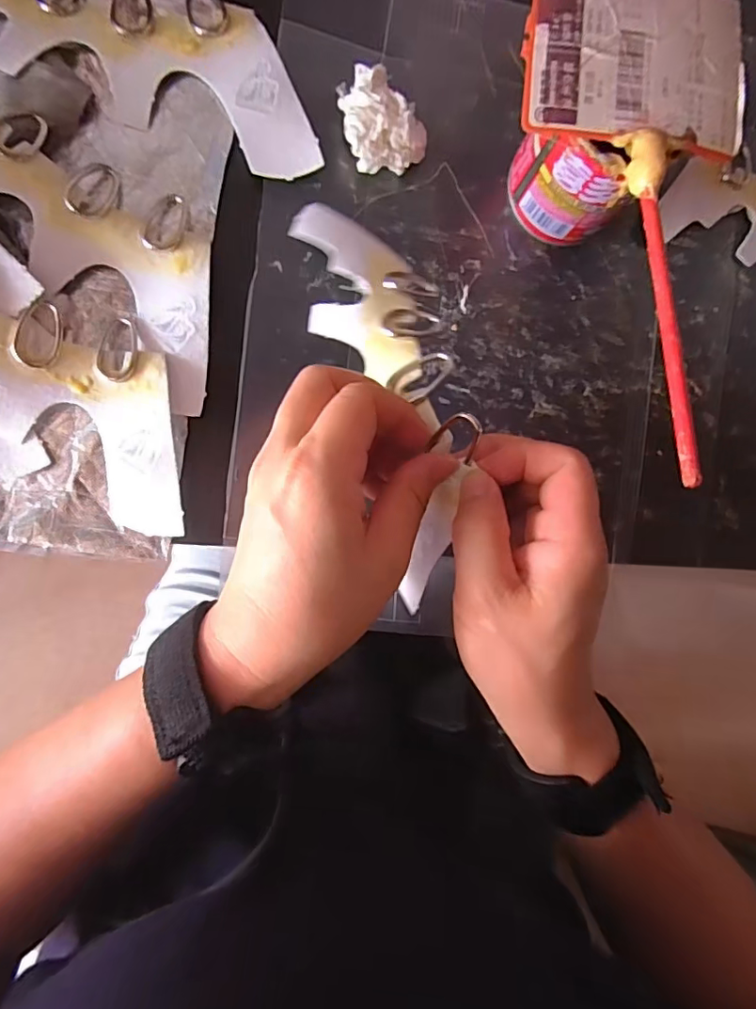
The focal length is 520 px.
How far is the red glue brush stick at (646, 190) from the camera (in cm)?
20.5
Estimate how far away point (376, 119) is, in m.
0.261
